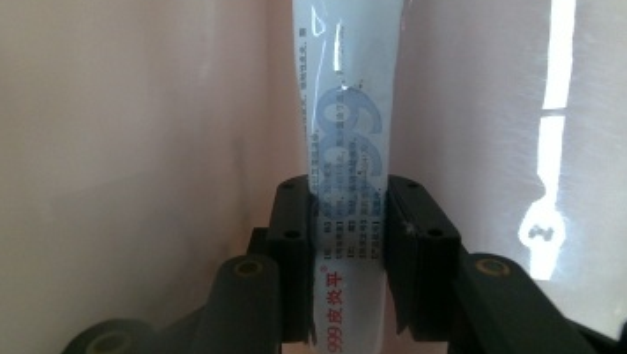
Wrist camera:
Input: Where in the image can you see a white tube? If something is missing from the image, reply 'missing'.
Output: [349, 106]
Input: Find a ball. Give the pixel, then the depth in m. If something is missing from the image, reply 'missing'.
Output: missing
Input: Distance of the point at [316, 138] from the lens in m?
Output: 0.089 meters or so.
